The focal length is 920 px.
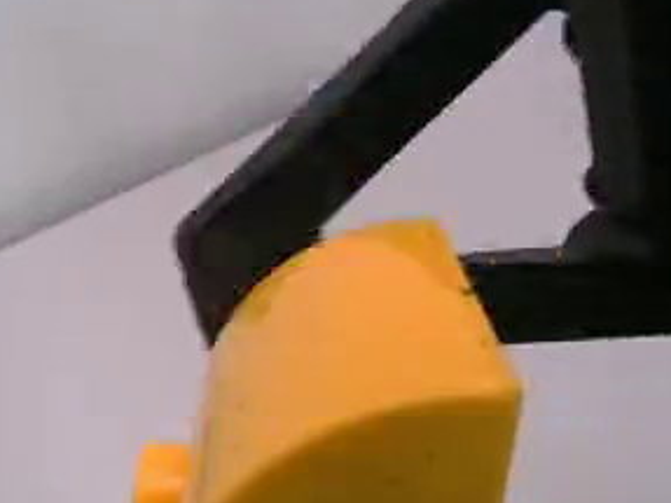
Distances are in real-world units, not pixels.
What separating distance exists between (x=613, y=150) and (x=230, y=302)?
5.7cm

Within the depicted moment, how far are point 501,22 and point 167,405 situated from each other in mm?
284

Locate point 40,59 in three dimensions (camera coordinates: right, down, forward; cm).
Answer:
(-13.9, -8.9, 42.8)

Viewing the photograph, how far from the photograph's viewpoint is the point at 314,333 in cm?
5.8

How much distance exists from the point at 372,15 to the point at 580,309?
1.552ft

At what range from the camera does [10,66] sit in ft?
1.376

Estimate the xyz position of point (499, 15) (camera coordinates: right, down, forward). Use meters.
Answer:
(0.017, -0.024, 0.101)

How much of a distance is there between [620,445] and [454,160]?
200 millimetres

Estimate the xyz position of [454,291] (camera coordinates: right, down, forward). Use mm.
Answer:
(8, 3, 62)

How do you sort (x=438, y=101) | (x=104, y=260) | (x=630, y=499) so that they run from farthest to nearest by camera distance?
(x=104, y=260) > (x=630, y=499) > (x=438, y=101)

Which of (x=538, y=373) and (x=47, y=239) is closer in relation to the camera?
(x=538, y=373)

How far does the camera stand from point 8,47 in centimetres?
41.5

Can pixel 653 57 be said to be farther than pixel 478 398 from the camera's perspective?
Yes

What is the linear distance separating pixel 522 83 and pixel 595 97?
1.519ft

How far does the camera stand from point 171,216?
458 mm

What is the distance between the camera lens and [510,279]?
112mm

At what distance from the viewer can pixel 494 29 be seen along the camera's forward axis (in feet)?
0.330

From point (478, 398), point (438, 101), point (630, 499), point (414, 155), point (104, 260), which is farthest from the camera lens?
point (414, 155)

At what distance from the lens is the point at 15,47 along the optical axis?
1.369 ft

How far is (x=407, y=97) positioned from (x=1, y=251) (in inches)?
14.84

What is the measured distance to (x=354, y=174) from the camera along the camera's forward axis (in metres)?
0.095

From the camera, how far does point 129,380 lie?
0.368m

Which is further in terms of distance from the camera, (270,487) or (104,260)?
(104,260)
